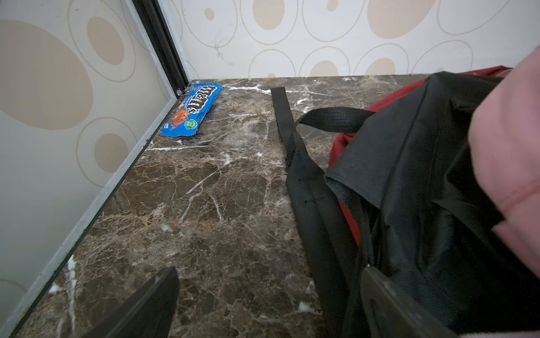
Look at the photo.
To land the fingertips on the blue candy packet at <182, 124>, translate the gripper 12.7 centimeters left, 1.5 centimeters up and 21.6 centimeters forward.
For the TCP to aim directly at the black bag at <400, 176>, the required in-plane correction is 9.8 centimeters right and 2.0 centimeters up.
Moving straight along its axis, the tool tip reaches the level of the black bag at <400, 176> after 6.0 centimeters.
